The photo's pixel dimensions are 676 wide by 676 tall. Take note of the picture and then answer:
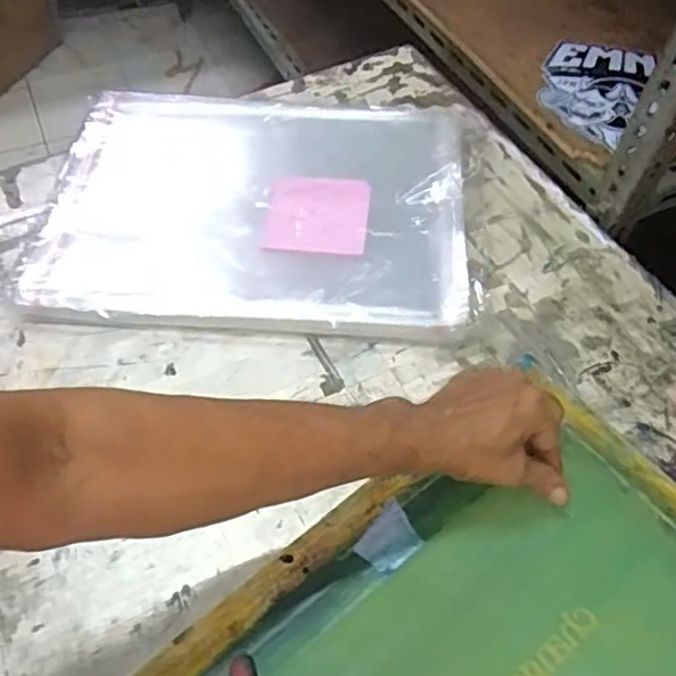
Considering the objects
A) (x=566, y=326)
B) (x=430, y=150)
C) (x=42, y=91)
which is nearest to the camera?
(x=566, y=326)

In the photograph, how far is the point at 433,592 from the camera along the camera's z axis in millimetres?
472

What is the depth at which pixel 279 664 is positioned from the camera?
44.7 cm

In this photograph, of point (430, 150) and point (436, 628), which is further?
point (430, 150)

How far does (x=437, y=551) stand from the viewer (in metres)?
0.49

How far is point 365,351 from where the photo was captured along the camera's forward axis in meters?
0.63

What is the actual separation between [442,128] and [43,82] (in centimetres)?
185.5

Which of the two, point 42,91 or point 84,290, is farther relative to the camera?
point 42,91

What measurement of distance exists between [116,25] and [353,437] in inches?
86.54

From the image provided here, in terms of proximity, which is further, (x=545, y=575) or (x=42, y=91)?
(x=42, y=91)

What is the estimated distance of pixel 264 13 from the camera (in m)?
1.52

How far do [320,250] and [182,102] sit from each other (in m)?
0.26

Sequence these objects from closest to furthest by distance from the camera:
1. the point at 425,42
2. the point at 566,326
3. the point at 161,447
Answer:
the point at 161,447 → the point at 566,326 → the point at 425,42

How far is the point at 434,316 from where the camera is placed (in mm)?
624

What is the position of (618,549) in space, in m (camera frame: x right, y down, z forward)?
(0.203, 0.153, 0.486)

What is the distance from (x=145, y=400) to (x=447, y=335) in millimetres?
329

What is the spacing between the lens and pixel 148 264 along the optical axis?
2.235ft

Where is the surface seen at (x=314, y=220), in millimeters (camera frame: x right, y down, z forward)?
(-25, -124, 708)

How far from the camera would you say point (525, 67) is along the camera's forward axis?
0.79m

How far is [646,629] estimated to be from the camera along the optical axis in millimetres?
452

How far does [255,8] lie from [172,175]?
0.98 meters

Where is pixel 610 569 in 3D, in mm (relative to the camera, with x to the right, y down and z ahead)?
(194, 165, 478)

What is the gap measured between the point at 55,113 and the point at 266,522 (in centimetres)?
180.9
